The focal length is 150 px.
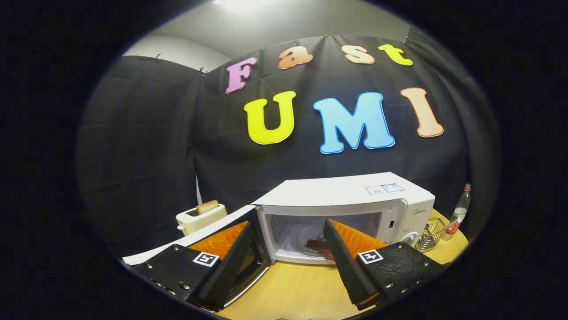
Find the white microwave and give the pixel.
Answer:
(346, 209)

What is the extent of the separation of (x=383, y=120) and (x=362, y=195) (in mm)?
482

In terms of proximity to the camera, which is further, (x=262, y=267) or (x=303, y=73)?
(x=303, y=73)

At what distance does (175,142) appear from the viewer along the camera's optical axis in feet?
2.400

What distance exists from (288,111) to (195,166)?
74.7cm

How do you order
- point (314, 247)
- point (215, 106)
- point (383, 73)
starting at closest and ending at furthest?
1. point (314, 247)
2. point (383, 73)
3. point (215, 106)

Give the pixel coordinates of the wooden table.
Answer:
[301, 288]

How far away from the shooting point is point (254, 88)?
76.2 cm

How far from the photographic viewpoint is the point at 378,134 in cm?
52.8

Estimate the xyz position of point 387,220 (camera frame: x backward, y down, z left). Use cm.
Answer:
(-20.7, 11.6, -18.4)

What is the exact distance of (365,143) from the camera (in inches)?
22.01

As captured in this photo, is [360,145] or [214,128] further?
[214,128]

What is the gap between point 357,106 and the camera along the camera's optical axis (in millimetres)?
563

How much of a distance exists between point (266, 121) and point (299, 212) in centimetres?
62.9

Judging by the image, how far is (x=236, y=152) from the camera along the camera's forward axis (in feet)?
2.570

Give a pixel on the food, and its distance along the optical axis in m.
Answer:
(320, 247), 0.330 m

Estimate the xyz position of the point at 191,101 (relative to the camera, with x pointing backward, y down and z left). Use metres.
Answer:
(-0.817, -0.562, 0.736)

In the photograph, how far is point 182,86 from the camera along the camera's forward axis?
2.339 feet

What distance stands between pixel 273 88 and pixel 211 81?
591 mm

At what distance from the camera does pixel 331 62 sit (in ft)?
1.948
